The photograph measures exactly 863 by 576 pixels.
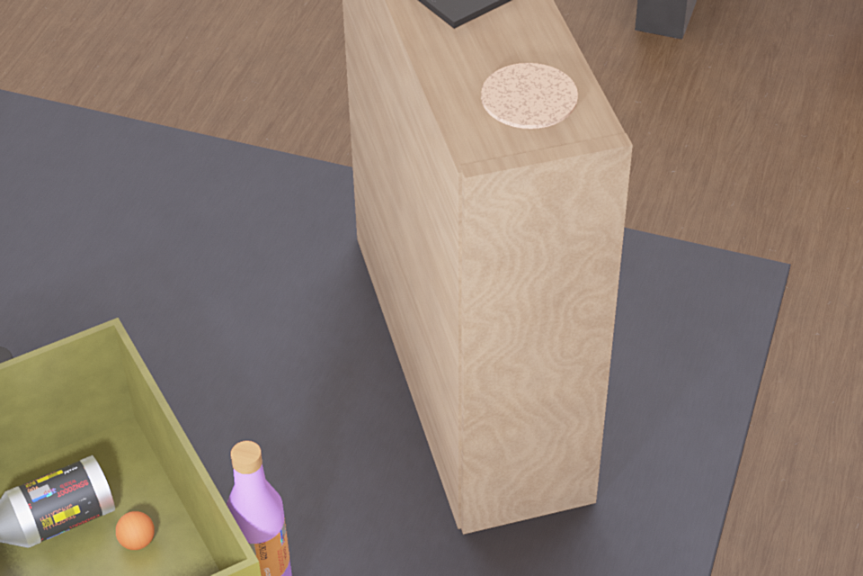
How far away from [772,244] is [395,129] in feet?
5.78

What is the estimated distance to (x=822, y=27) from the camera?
3.84 meters

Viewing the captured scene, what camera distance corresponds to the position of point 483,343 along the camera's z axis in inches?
64.83

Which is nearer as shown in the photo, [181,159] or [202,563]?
[202,563]

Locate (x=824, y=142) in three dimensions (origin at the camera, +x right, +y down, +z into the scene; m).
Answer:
(0.849, -0.313, 3.561)

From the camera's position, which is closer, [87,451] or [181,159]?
[87,451]

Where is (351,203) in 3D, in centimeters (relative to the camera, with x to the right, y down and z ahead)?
(-10.9, -11.5, 225.2)

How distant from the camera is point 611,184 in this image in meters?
1.53

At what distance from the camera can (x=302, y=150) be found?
3562 mm

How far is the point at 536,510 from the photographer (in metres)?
1.88

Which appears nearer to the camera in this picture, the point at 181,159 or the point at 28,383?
the point at 28,383

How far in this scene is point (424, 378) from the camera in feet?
6.22

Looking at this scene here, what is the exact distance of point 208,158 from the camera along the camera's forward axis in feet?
7.61

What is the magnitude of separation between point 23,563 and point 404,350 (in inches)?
19.99

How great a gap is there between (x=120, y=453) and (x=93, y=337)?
6.48 inches

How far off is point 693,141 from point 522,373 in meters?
1.97

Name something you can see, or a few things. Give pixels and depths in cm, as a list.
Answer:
- ball [135,530]: 183.4 cm

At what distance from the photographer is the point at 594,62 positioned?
3757 mm
